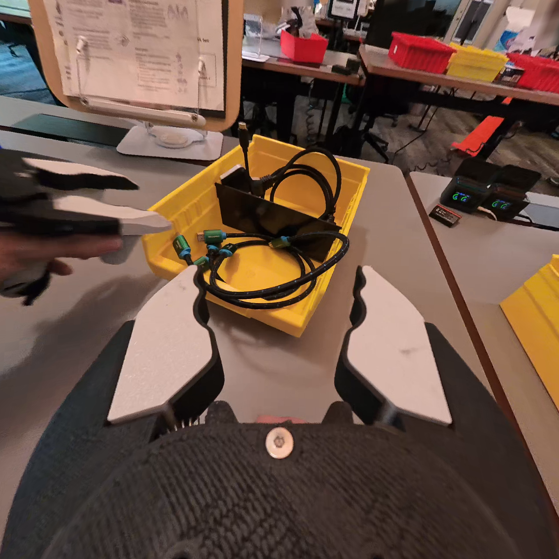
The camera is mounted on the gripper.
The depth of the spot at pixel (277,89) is 1.488m.
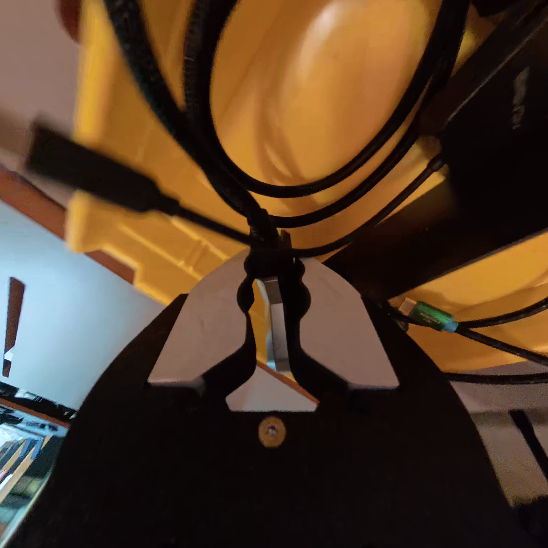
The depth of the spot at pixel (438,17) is 0.096m.
